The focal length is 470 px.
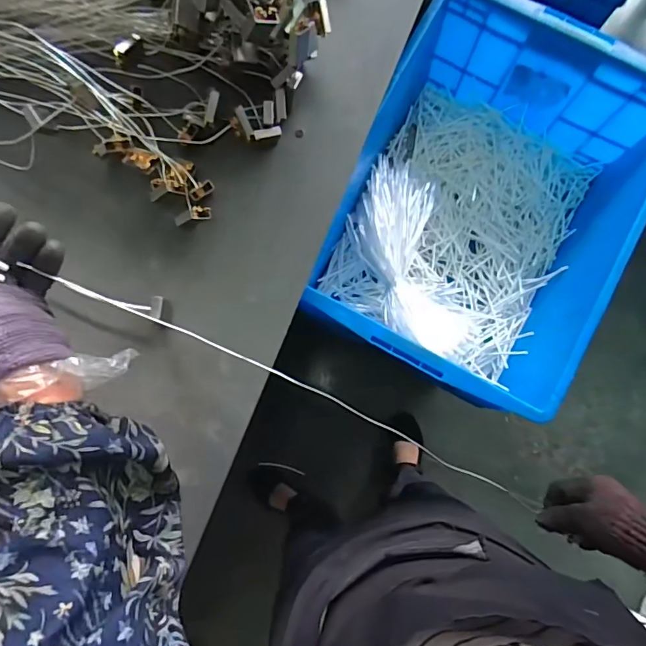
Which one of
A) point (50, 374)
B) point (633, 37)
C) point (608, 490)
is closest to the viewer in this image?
point (50, 374)

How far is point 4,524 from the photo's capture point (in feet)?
0.885

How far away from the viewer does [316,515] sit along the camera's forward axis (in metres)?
1.085

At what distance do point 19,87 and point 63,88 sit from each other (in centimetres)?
9.3

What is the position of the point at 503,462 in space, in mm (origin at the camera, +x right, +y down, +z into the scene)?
(439, 338, 1123)

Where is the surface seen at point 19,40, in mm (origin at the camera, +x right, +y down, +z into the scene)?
(-328, -305, 513)

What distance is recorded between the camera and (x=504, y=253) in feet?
2.665

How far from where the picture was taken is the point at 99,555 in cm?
28.6

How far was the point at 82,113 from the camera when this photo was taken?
521mm

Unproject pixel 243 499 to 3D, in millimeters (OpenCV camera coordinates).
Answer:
(-200, 446, 1172)

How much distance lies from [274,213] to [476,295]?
17.56 inches

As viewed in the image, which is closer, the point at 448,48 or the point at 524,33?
the point at 524,33

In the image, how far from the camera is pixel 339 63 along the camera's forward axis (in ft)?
1.888

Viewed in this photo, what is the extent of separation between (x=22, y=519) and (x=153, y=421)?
0.265 m

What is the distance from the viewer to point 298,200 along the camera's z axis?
538 millimetres

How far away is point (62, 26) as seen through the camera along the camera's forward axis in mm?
524

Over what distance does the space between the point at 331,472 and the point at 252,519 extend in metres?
0.241

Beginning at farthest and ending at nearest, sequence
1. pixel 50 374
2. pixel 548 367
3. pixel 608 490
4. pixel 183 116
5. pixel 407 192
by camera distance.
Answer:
pixel 407 192
pixel 548 367
pixel 183 116
pixel 608 490
pixel 50 374

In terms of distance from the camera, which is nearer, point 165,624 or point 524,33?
point 165,624

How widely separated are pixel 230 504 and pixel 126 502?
35.23 inches

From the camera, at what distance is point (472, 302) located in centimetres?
82.5

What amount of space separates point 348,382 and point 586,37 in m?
0.841

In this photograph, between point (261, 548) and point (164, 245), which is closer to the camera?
point (164, 245)
